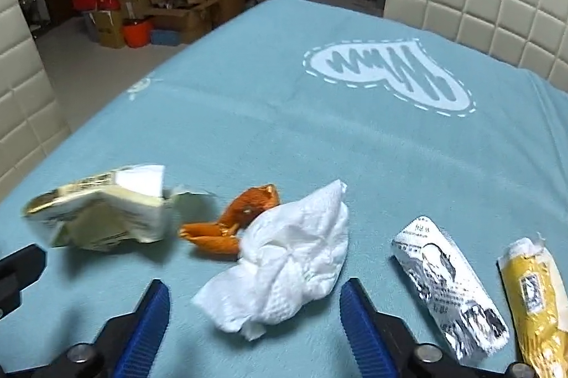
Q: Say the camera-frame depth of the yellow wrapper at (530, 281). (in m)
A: Roughly 0.129 m.
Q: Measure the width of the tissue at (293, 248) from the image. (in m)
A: I'd estimate 0.042 m.
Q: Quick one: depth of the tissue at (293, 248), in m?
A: Somewhere near 0.141 m.
